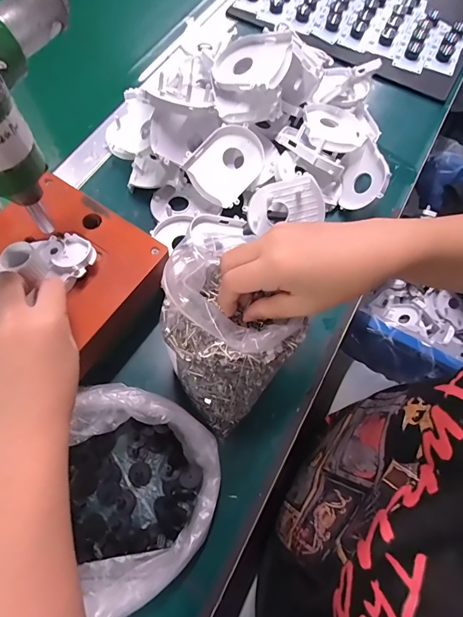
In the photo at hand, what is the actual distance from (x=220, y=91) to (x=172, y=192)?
11.8 cm

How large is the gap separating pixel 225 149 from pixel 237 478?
1.087ft

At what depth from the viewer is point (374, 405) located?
33.1 cm

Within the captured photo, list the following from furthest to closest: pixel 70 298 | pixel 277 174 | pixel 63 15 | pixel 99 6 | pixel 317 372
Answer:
1. pixel 99 6
2. pixel 277 174
3. pixel 317 372
4. pixel 70 298
5. pixel 63 15

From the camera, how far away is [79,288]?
31.3 cm

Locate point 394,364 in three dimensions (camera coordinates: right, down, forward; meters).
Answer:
(0.268, 0.092, 0.614)

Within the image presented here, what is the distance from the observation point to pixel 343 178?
1.472 feet

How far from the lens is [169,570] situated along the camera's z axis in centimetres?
27.7

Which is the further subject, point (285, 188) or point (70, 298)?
point (285, 188)

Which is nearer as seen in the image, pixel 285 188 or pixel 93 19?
pixel 285 188

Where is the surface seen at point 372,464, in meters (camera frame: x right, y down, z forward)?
(0.106, 0.118, 0.280)

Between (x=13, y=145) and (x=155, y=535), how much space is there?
0.992ft

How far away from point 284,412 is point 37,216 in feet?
0.883

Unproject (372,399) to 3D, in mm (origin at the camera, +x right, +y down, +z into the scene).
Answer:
(130, 84, 344)

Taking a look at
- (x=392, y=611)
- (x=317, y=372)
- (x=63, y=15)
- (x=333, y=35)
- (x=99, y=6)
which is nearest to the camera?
(x=392, y=611)

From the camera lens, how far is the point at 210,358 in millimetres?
272

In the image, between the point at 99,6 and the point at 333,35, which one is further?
the point at 99,6

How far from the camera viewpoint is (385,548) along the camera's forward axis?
0.200 meters

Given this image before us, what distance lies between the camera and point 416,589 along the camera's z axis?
0.176 meters

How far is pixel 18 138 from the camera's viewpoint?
0.210 metres

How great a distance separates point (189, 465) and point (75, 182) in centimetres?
35.2

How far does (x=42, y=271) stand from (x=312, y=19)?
1.869 ft

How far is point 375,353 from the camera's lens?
2.070 feet
